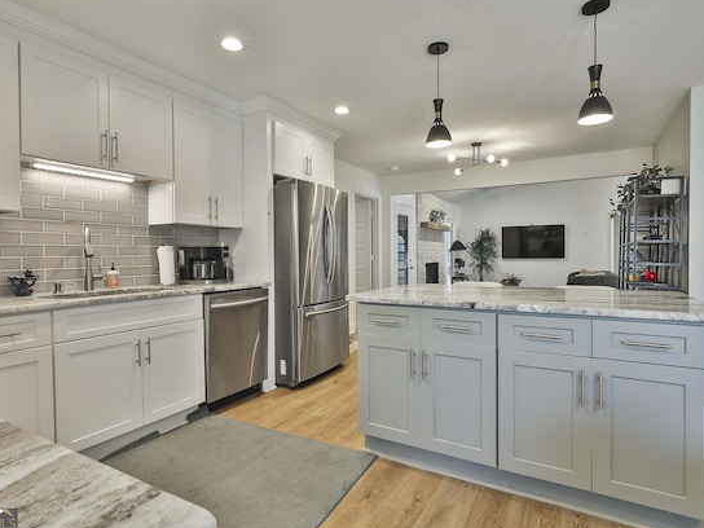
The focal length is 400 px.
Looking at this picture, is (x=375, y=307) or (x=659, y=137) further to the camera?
(x=659, y=137)

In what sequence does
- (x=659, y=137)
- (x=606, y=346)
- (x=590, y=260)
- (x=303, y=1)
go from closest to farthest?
1. (x=606, y=346)
2. (x=303, y=1)
3. (x=659, y=137)
4. (x=590, y=260)

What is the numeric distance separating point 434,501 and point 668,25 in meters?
2.90

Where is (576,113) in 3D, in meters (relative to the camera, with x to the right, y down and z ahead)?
(2.07, -1.39, 3.70)

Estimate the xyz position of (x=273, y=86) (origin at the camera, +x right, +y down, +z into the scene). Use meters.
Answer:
(-0.61, -1.39, 3.11)

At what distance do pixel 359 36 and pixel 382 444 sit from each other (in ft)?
7.97

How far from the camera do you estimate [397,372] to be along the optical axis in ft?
7.31

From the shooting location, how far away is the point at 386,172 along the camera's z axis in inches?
249

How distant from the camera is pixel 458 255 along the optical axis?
9906 mm

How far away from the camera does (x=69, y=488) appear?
44 cm

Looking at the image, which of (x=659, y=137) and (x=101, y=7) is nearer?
(x=101, y=7)

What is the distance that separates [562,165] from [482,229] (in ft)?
13.7

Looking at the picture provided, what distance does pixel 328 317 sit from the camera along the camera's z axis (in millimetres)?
3739

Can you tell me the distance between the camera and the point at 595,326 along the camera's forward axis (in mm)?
1753

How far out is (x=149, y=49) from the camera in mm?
2537

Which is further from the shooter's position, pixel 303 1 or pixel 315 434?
pixel 315 434

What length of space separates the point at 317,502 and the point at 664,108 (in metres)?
4.27

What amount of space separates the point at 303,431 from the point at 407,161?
13.1 ft

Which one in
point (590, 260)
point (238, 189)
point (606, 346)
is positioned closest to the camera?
point (606, 346)

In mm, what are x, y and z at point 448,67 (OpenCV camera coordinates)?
(680, -1384, 2819)

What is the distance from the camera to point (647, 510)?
68.2 inches

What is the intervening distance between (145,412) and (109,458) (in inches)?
11.5

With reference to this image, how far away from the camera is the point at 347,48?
8.35 ft
